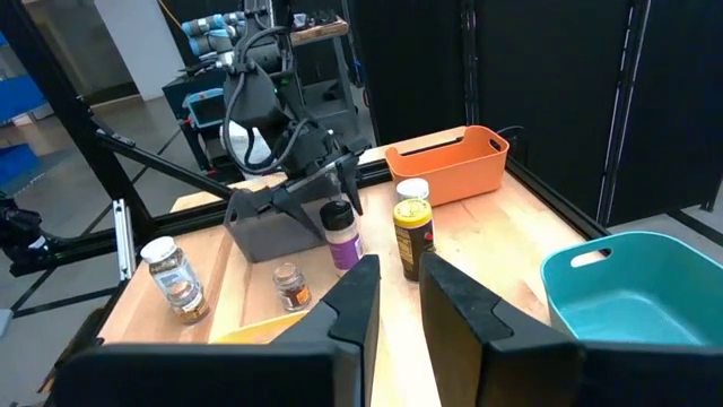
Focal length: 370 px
How much space is there between your fingertips and the purple label at (x=347, y=252), in meters? Round it.
Answer:
0.39 m
how far ahead along the gripper direction is the teal bin at (x=641, y=297)
Use meters. Round it.
Answer:
0.24 m
How far to go forward till I'm level with the yellow-lidded jar at (x=412, y=209), in meters? Round it.
Answer:
0.33 m
Please tell me how far I should go up or down in the gripper's frame to center on the teal bin at (x=641, y=297). Use meters. Round it.
Answer:
down 0.18 m
Looking at the image, how far left or right of the fingertips is the teal bin at (x=641, y=297), in meters? Round it.
Answer:
right 0.29 m
side-to-side offset of the yellow-lidded jar at (x=412, y=209) from fingertips
Use meters. Round it.
Answer:
right 0.05 m
